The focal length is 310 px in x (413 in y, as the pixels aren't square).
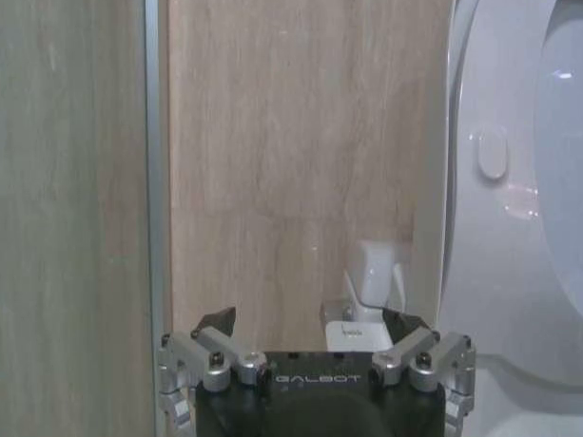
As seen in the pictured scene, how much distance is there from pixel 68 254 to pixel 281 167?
442 mm

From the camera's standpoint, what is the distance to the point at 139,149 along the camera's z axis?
0.60 meters

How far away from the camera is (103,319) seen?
626 mm

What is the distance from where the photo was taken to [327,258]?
658mm

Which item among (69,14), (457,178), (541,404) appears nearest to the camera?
(457,178)

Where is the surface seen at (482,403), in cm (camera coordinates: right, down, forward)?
(22.1, 16.0, 35.1)

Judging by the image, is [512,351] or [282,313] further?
[282,313]

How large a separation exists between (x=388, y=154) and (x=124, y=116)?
525mm

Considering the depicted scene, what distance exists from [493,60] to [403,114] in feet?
0.99

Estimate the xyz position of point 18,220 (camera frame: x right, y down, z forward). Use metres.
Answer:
(-0.533, 0.003, 0.616)

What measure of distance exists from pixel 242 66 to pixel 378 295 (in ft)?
1.33

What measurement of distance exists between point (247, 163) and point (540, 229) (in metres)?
0.47

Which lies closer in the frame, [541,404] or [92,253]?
[541,404]

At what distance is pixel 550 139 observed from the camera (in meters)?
0.36

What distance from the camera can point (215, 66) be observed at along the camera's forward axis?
0.60m

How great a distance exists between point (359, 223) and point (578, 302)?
368mm

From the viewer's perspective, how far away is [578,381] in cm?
33.5

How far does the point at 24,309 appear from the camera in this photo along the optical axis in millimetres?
627

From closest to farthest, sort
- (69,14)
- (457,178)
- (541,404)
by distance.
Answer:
(457,178)
(541,404)
(69,14)

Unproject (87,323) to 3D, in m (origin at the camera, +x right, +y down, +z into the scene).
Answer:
(-0.409, 0.158, 0.629)

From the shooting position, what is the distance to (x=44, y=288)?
624 mm

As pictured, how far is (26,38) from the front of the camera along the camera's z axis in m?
0.59
